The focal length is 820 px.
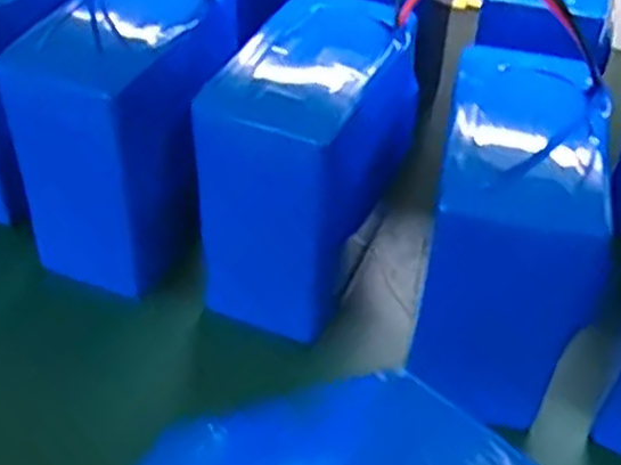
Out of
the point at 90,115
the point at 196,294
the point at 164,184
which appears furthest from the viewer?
the point at 196,294

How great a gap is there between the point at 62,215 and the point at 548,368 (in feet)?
0.933

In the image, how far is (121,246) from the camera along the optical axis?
47.4 centimetres

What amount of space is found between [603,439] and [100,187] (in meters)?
0.302

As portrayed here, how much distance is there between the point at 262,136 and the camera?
0.384 meters

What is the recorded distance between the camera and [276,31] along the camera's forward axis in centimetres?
44.2

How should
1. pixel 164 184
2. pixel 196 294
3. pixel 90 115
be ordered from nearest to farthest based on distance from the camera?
pixel 90 115 → pixel 164 184 → pixel 196 294

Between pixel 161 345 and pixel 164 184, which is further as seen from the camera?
pixel 161 345

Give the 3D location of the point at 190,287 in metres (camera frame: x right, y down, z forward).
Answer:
(-0.072, 0.033, 0.497)

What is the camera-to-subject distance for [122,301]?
493 mm

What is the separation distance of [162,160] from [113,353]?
5.99 inches

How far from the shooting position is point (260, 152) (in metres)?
0.393

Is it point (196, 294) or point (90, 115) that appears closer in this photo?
point (90, 115)

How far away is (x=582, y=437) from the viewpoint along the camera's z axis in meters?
0.436

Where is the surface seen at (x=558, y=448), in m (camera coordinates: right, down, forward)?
(0.133, 0.116, 0.438)

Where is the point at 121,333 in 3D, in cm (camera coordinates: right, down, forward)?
(-11.8, 6.3, 51.1)

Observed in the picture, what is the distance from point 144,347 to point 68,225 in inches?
3.58

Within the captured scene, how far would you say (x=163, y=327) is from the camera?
507 millimetres

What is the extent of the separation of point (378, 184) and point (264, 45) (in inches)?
3.77

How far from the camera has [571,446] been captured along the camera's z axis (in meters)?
0.437

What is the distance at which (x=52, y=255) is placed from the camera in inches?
19.60

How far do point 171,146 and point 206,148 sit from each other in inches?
1.82
